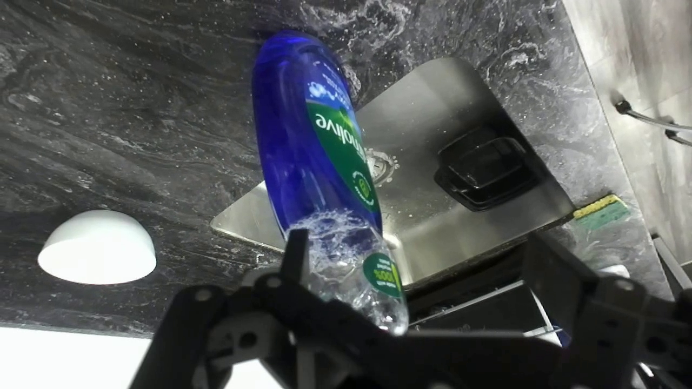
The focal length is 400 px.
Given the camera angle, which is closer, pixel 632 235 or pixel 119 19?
pixel 119 19

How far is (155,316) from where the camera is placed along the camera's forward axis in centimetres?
55.9

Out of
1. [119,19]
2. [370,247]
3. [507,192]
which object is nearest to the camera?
[370,247]

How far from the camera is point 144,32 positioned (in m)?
0.297

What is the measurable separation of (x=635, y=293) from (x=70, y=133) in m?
0.423

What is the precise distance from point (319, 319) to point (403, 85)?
517mm

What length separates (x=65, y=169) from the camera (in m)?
0.397

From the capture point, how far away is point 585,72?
1.367 feet

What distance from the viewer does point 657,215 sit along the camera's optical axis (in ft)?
11.035

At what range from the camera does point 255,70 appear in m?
0.292

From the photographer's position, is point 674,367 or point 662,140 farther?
point 662,140

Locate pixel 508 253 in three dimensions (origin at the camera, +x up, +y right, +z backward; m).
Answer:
(-0.118, 0.335, -0.818)

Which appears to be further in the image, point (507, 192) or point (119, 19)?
point (507, 192)

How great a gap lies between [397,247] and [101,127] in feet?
2.281

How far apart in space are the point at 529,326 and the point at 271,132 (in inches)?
27.16

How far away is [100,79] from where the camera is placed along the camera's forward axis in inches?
12.69

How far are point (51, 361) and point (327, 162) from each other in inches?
18.31

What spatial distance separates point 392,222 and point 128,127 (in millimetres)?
632

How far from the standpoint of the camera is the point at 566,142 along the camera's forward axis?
0.519 meters

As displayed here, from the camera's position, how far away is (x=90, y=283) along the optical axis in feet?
1.610

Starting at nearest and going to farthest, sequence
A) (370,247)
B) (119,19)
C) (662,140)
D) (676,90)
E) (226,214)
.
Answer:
(370,247) → (119,19) → (226,214) → (676,90) → (662,140)

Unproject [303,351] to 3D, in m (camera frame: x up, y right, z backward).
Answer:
(-0.037, -0.010, -0.096)

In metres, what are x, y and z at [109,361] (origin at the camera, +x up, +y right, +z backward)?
(-0.210, -0.300, -0.505)
